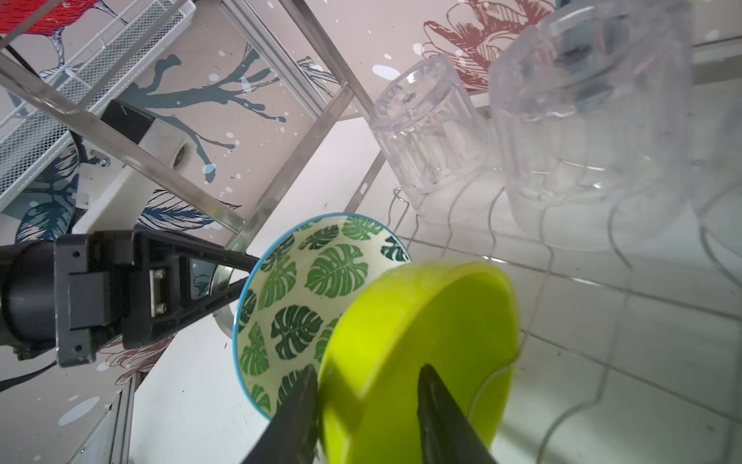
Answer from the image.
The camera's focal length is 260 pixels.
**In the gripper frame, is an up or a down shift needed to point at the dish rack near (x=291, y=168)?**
Up.

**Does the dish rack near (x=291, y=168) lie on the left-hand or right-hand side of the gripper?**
Left.

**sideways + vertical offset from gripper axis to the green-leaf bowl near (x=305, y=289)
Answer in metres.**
Left by 0.043m; down by 0.030m.

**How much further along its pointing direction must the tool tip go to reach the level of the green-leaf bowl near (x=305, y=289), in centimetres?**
8.4cm.

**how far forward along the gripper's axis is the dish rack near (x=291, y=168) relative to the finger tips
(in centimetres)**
15.2cm.

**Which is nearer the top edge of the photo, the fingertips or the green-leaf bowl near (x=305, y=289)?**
The green-leaf bowl near (x=305, y=289).

